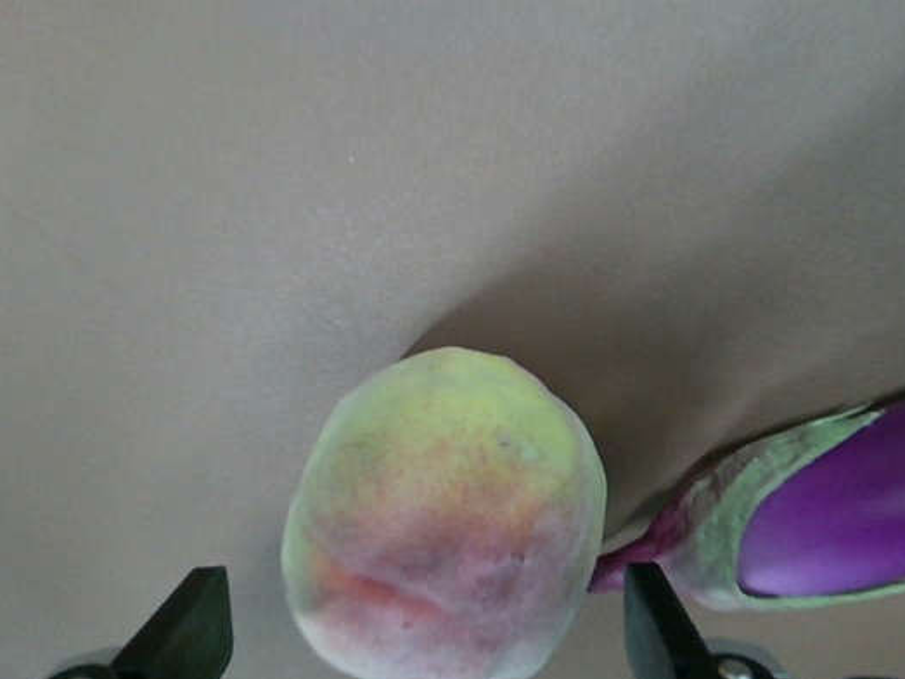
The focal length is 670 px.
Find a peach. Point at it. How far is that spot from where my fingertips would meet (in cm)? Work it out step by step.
Where the fingertips would meet: at (429, 577), depth ≈ 16.4 cm
Peach: at (443, 530), depth ≈ 13.0 cm
Forward = object depth − fingertip depth = 13.0 − 16.4 = -3.4 cm
Right of the fingertips ≈ 0.5 cm
Down from the fingertips ≈ -2.1 cm
Distance = √(forward² + right² + down²) = √((-3.4)² + 0.5² + (-2.1)²) = 4.0 cm
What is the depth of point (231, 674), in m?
0.245
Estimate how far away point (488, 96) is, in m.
0.164
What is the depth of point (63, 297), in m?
0.209
